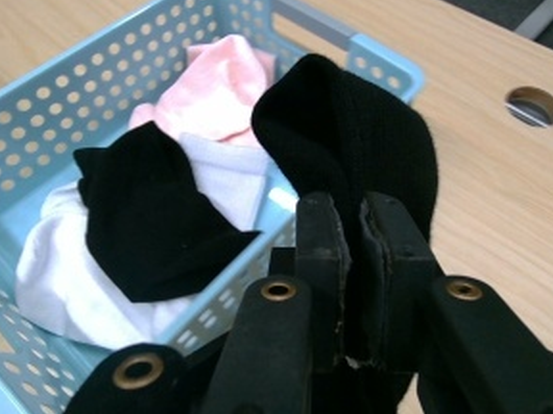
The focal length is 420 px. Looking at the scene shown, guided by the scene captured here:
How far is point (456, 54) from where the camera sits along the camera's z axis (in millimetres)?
392

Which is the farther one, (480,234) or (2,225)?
(2,225)

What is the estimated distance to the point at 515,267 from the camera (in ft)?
0.93

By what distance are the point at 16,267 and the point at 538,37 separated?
4.974 feet

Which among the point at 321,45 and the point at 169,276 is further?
the point at 321,45

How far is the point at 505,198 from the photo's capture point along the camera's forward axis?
0.31 meters

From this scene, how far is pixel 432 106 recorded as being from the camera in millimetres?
361

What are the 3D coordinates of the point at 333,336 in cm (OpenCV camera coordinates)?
(1.1, 2.4, 7.9)

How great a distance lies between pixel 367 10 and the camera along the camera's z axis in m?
0.43

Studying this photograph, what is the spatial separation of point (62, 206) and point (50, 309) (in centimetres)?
7.8

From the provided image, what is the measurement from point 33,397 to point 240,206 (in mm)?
162

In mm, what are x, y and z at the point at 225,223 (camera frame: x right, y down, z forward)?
(-34, 11, 289)

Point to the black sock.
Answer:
[354,150]

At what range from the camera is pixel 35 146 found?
1.045 feet

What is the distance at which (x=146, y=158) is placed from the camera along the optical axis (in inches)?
11.57

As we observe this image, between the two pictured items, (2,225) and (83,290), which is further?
(2,225)

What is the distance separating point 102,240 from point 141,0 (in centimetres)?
31.6

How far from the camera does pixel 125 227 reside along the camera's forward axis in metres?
0.28
